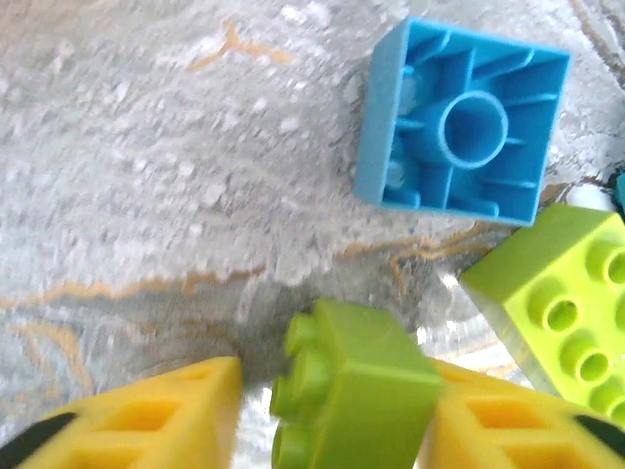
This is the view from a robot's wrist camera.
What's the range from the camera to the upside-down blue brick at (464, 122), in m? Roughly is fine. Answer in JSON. {"answer_m": 0.08}
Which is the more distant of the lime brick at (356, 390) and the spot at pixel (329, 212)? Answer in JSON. {"answer": "spot at pixel (329, 212)"}
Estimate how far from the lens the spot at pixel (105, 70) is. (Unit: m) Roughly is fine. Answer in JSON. {"answer_m": 0.08}
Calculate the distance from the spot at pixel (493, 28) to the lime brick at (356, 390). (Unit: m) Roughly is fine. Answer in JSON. {"answer_m": 0.08}
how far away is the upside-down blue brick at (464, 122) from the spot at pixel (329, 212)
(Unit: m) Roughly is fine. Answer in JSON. {"answer_m": 0.03}
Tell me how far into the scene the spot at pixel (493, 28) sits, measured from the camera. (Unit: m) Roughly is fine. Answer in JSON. {"answer_m": 0.09}
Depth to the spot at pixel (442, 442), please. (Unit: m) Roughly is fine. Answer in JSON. {"answer_m": 0.07}
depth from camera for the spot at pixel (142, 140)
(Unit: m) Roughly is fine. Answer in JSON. {"answer_m": 0.08}
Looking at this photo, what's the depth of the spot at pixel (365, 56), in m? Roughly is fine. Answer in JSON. {"answer_m": 0.08}
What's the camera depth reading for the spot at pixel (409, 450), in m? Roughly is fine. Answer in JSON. {"answer_m": 0.07}
